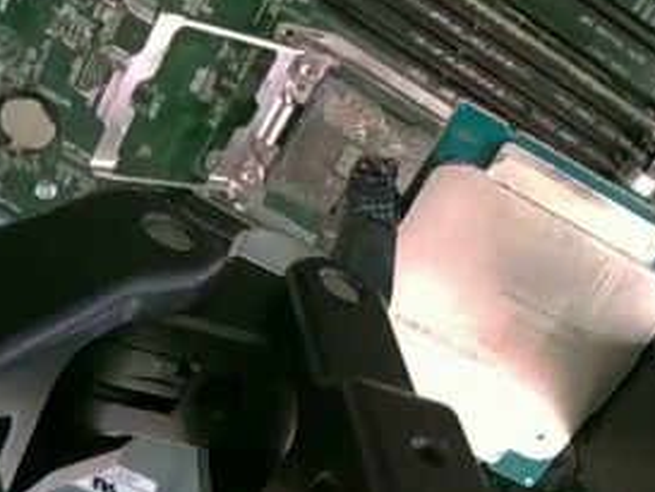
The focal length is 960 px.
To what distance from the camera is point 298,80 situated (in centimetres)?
35.0

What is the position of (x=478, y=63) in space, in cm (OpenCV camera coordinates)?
(5.4, -6.4, 34.3)

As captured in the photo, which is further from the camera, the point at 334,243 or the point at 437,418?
the point at 334,243

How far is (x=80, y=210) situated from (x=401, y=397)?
0.041 meters

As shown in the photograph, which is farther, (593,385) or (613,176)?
(613,176)

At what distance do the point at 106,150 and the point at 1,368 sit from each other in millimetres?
248

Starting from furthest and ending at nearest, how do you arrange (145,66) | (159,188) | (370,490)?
(159,188), (145,66), (370,490)

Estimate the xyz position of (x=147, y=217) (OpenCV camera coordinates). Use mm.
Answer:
(-20, -3, 110)

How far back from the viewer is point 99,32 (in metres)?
0.360

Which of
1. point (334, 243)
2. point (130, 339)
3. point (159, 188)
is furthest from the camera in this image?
point (159, 188)

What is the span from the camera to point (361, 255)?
0.129m

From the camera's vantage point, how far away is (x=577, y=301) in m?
0.138

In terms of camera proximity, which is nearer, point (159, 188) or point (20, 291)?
point (20, 291)

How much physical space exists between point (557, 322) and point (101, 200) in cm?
6.8

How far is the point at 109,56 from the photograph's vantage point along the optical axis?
36.3 cm

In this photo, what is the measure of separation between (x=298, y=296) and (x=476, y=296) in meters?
0.042

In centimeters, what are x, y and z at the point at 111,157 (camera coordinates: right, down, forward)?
(-6.9, -2.8, 32.6)

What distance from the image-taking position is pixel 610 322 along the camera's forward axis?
139 mm

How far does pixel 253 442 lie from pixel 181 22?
0.222m

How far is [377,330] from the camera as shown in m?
0.105

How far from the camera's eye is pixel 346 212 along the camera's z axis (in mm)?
139

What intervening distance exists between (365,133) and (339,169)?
17 millimetres

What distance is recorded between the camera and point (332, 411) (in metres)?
0.089
